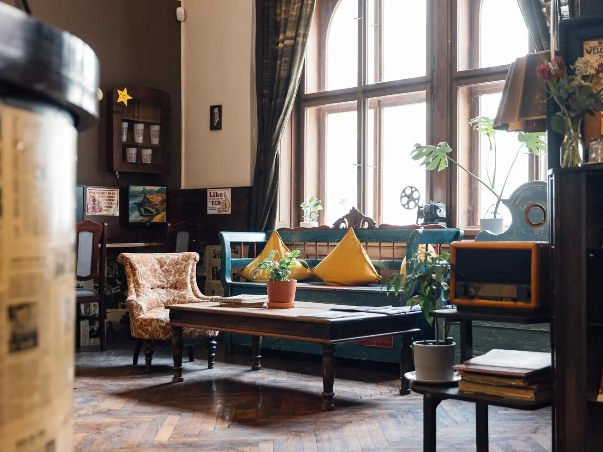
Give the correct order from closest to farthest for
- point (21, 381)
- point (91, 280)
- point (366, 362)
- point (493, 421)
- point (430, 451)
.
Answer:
1. point (21, 381)
2. point (430, 451)
3. point (493, 421)
4. point (366, 362)
5. point (91, 280)

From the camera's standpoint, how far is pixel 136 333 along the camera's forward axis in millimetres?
4885

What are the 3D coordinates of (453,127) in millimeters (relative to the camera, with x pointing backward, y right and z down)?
(-5741, 1269, -825)

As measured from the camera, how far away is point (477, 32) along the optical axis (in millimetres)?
5758

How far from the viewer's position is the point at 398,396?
418cm

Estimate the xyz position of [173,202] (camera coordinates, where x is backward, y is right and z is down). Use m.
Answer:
(-7.42, -1.39, -0.26)

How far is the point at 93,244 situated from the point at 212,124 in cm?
208

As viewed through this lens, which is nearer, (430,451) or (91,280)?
(430,451)

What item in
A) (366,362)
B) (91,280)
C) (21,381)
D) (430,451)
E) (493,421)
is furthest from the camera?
(91,280)

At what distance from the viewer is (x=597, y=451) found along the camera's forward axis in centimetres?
250

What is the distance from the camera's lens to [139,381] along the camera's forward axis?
4.59m

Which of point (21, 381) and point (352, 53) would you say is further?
point (352, 53)

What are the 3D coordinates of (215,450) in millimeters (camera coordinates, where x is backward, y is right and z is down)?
(-3044, -381, 997)

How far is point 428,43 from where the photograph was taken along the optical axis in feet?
19.5

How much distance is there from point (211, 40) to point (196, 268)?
2431mm

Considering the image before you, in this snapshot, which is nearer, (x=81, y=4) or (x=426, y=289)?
(x=426, y=289)

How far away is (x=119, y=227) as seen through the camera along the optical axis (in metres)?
6.94

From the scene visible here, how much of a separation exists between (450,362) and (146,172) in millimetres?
4880

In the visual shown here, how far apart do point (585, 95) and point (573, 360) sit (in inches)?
38.2

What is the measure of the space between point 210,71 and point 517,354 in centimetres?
523

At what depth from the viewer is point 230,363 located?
531 cm

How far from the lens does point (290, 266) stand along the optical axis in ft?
16.1

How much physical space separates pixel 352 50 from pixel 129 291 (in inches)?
123
